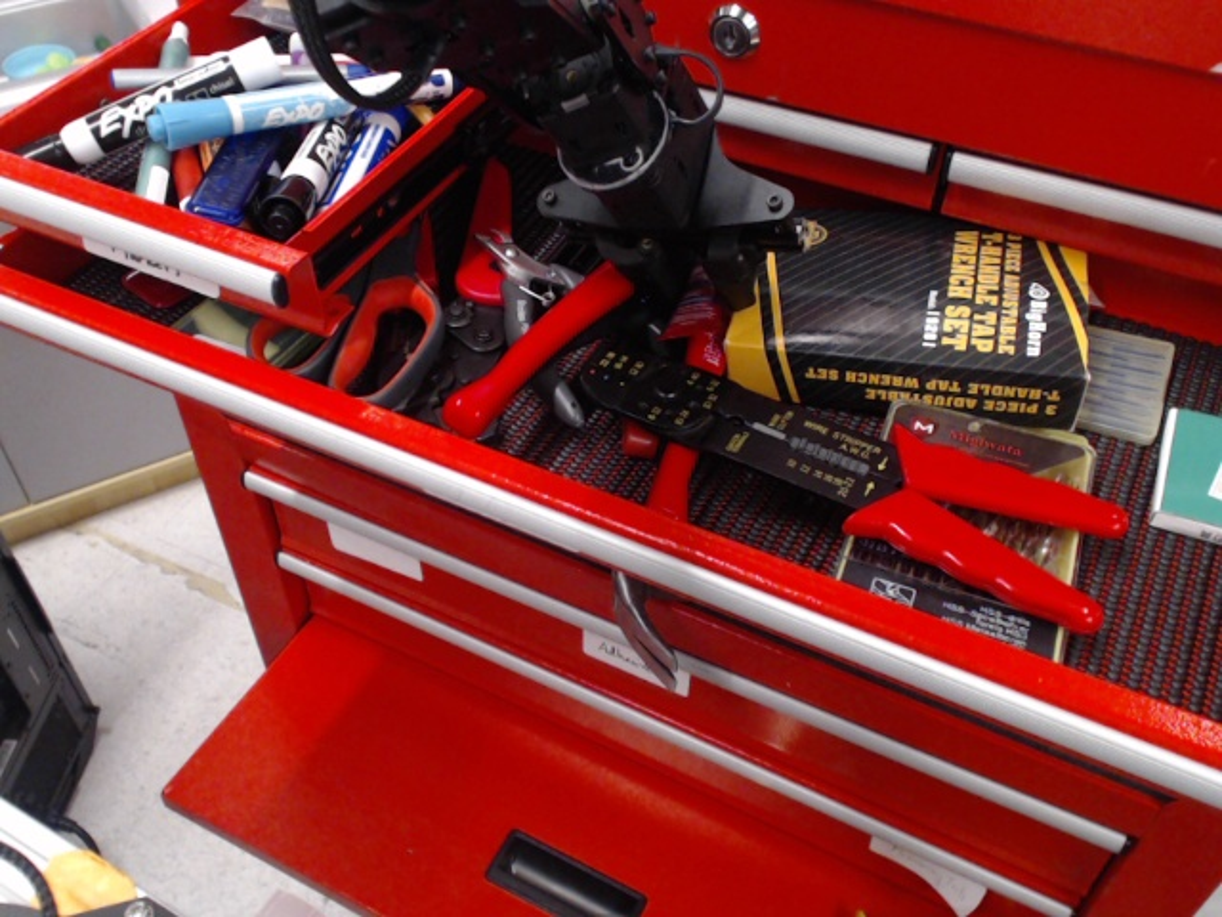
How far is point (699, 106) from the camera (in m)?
0.415
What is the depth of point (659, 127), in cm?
38.4
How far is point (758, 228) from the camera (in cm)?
43.1
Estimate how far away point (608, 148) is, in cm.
37.9
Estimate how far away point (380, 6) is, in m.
0.254
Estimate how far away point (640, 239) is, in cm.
45.6
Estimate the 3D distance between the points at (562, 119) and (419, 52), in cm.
10.4
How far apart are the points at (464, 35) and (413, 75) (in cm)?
3.4
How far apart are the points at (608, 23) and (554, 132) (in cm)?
4.9
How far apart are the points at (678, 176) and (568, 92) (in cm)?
6.2
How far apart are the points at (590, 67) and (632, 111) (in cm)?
4.5
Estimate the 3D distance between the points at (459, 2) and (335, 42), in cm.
4.0
